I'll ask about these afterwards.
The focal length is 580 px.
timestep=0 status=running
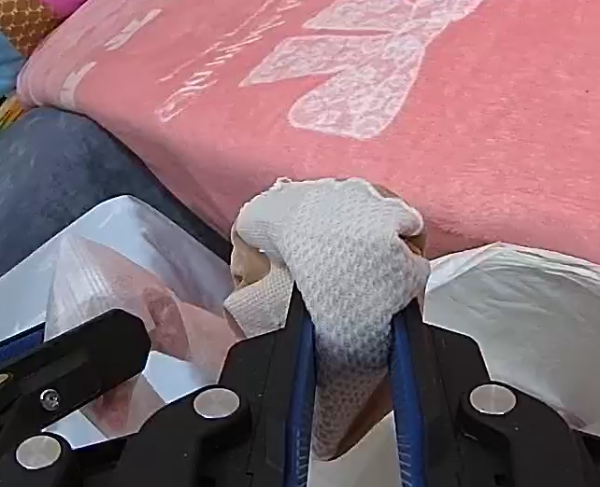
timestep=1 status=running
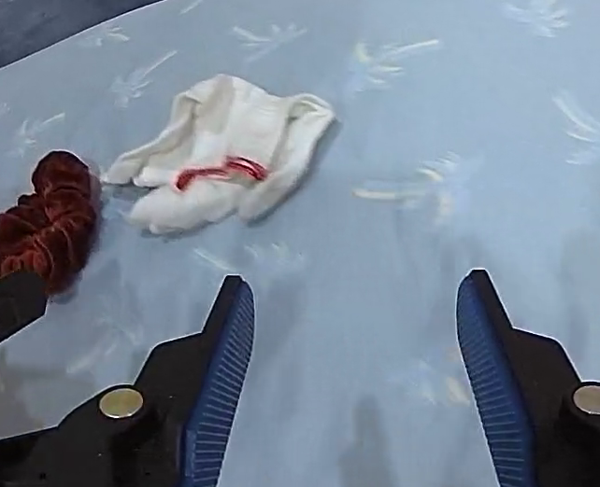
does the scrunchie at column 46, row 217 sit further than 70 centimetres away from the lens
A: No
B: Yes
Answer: A
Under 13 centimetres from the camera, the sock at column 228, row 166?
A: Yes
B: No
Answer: B
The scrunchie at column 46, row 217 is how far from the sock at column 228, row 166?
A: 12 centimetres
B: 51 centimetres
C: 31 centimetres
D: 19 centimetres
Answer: A
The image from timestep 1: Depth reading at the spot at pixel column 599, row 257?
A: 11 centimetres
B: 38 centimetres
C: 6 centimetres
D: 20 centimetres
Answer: D
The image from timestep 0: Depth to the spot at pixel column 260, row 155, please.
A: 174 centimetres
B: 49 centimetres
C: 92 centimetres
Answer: B
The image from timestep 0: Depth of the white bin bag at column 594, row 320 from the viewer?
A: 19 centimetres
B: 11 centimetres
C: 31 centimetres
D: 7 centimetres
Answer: C
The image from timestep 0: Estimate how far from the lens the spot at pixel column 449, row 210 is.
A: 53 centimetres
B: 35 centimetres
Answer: B
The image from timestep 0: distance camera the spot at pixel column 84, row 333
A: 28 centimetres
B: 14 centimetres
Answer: B
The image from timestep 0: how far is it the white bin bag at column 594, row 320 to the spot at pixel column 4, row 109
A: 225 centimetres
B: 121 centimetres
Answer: B
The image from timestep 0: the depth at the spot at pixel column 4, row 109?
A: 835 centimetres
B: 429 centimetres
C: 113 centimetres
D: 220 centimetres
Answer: C
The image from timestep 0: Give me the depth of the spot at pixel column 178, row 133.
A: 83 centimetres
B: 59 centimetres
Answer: B
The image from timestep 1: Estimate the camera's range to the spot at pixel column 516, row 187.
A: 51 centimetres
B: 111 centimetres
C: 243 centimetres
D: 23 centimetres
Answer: D
